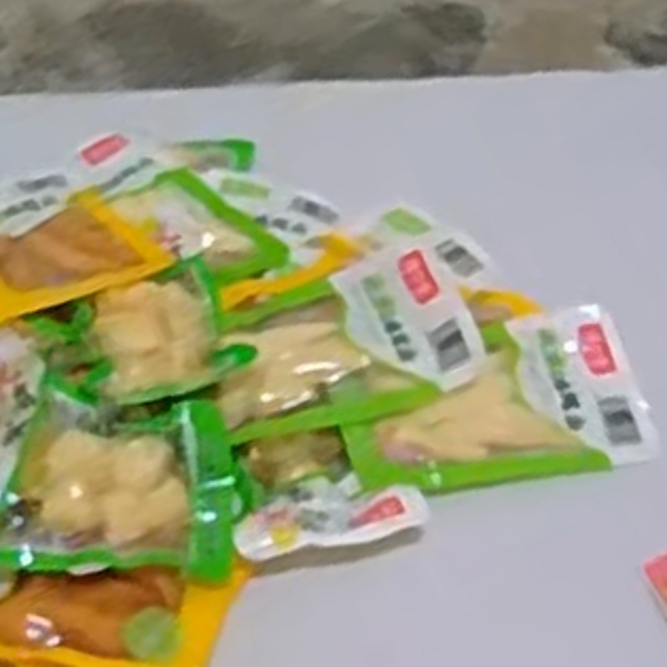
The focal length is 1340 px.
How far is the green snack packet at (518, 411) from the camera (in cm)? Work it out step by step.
Endpoints: (344, 444), (635, 378)
Actual size ≈ 13.3 cm
Apparent size = sqrt((635 - 344)^2 + (444 - 378)^2) = 298 px
Depth = focal length * actual size / apparent size = 1340 * 13.3 / 298 = 59.8 cm
